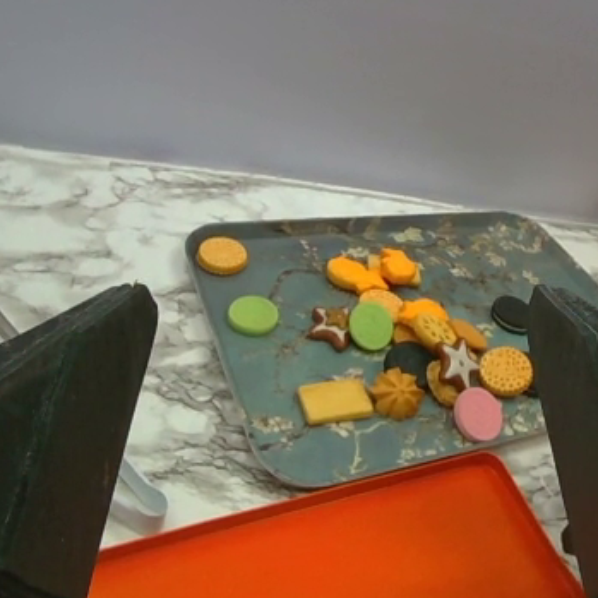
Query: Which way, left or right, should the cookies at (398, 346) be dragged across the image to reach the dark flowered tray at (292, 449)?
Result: Left.
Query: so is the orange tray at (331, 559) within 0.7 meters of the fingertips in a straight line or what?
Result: Yes.
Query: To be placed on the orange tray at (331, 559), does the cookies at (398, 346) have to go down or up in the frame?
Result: Down.
